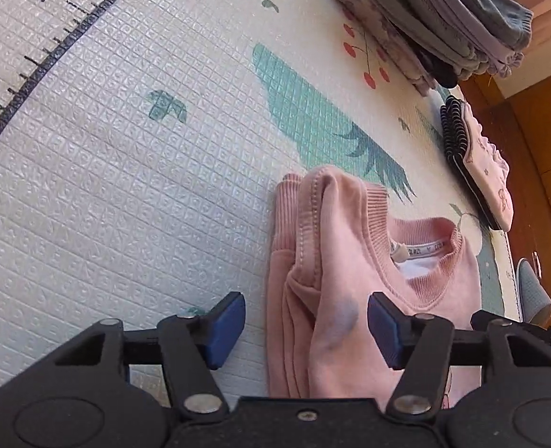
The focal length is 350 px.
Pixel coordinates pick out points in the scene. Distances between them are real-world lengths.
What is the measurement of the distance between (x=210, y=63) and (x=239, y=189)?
8.9 cm

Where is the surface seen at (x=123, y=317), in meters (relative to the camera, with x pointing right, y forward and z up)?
(-0.061, 0.128, -0.037)

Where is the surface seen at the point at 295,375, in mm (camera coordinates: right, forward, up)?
(8, 157, -72)

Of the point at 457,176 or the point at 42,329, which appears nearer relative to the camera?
the point at 42,329

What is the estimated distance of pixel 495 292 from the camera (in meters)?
0.464

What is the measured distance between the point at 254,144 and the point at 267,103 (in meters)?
0.042

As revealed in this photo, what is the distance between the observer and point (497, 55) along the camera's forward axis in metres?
0.394

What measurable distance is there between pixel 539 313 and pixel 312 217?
667mm

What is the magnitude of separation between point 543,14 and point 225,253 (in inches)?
63.63

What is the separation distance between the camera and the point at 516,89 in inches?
56.40

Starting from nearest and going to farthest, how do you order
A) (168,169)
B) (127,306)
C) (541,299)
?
(127,306), (168,169), (541,299)

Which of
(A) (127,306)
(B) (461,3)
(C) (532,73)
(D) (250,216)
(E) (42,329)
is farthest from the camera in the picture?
(C) (532,73)

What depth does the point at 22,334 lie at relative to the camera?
0.323ft

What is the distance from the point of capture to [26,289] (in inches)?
4.13

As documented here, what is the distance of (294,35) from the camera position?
298mm

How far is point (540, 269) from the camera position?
99.6 cm

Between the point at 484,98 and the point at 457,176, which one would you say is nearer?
the point at 457,176

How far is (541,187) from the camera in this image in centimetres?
117.5

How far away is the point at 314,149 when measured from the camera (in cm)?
25.3

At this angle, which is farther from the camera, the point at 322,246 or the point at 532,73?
the point at 532,73

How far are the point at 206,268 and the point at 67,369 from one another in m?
0.102

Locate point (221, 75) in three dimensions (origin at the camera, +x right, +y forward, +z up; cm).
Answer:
(-3.6, 21.3, 9.5)

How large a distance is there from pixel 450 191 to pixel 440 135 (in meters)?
0.119
